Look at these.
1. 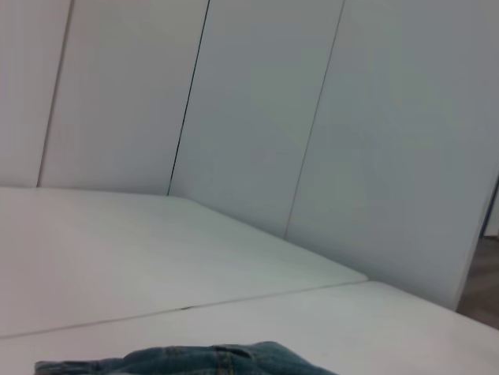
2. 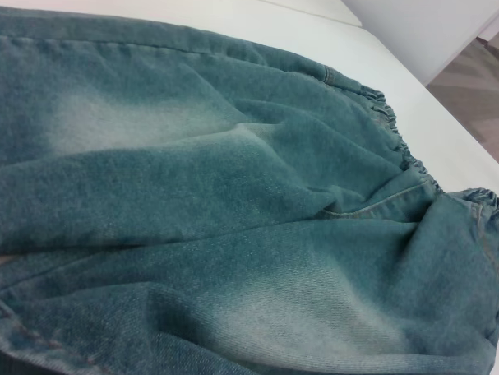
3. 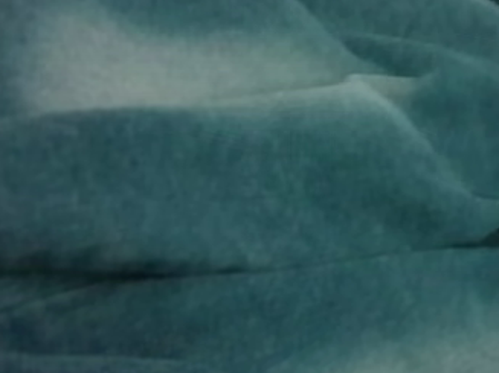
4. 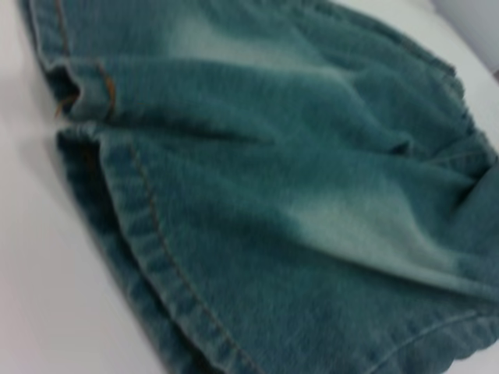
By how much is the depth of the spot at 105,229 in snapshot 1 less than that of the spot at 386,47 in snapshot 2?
158 mm.
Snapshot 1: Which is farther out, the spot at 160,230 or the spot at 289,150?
The spot at 289,150.
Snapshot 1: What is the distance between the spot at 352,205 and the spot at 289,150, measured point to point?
Approx. 216 mm.
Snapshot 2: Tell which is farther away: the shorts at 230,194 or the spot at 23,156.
The shorts at 230,194.
